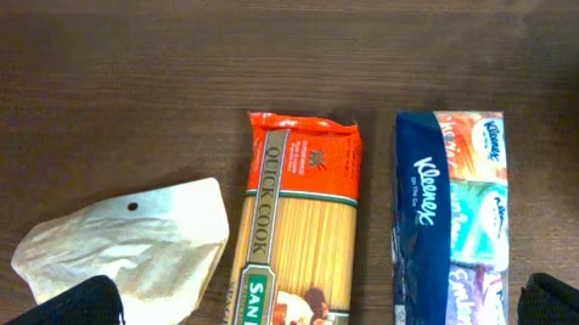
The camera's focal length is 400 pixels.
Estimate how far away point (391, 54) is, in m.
0.362
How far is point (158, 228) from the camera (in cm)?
29.7
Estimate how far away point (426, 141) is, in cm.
26.2
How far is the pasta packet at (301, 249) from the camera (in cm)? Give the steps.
True size ~ 8.1 cm
Endpoints: (238, 243), (351, 255)
Size in the image = sqrt((351 - 238)**2 + (255 - 243)**2) = 114 px
Depth = focal length * true size / size in the image = 400 * 8.1 / 114 = 28.4 cm
